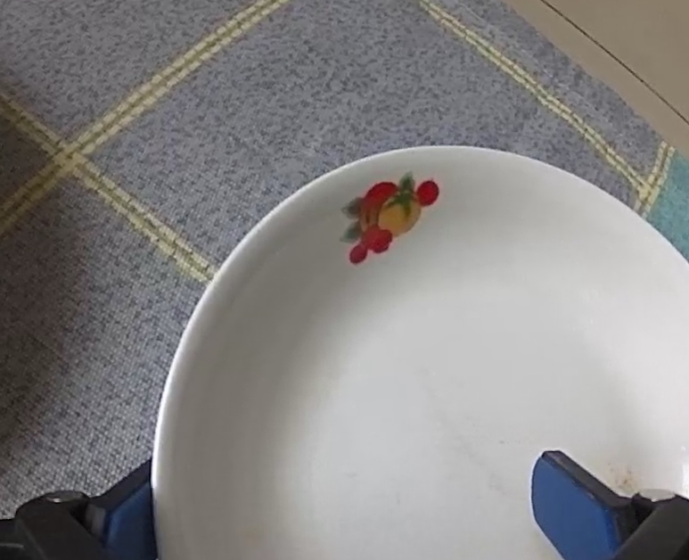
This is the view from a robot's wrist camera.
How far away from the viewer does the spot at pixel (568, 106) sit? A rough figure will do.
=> 0.24 meters
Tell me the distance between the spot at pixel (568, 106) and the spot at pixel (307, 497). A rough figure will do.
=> 0.18 meters
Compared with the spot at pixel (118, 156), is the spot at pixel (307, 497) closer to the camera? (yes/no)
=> yes
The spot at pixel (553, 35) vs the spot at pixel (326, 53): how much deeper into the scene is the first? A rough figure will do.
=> 0.05 meters
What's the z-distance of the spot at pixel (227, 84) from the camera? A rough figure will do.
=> 0.21 meters
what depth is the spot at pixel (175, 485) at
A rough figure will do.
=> 0.12 meters
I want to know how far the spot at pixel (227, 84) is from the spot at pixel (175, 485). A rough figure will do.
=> 0.13 meters
